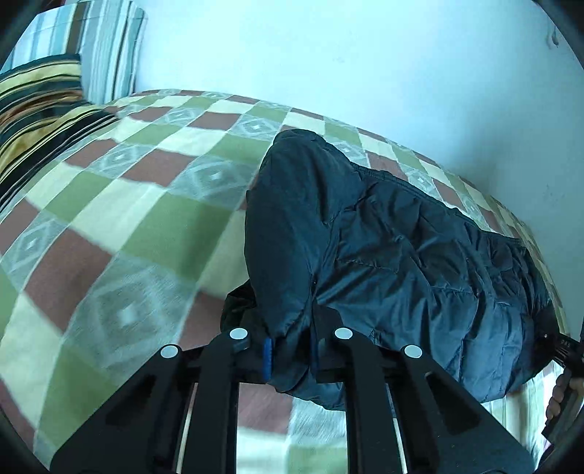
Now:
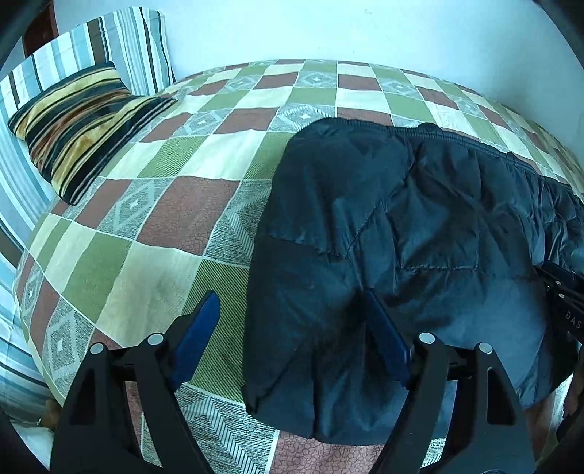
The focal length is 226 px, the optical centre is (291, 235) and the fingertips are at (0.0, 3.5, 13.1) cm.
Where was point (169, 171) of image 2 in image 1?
[66, 214]
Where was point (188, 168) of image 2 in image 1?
[78, 220]
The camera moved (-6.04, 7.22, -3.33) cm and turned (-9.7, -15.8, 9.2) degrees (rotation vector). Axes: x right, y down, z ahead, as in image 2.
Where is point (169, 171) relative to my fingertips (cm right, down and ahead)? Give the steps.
In image 1: (66, 214)
Lens distortion: too large to triangulate
Depth by eye: about 28.1 cm
Right of the camera: about -17.6 cm
Down from the camera: about -9.2 cm
Offset = (right, down, depth) - fingertips = (-17.6, -9.2, 28.1) - (0.0, 3.5, 13.1) = (-17.6, -12.7, 15.0) cm
Between the fingers? no
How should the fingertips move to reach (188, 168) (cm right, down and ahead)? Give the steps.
In image 1: (78, 220)
Lens distortion: too large to triangulate
Depth by eye: about 27.5 cm
Right of the camera: about -14.1 cm
Down from the camera: about -9.0 cm
Offset = (right, down, depth) - fingertips = (-14.1, -9.0, 27.5) - (0.0, 3.5, 13.1) = (-14.1, -12.5, 14.4) cm
Between the fingers? no
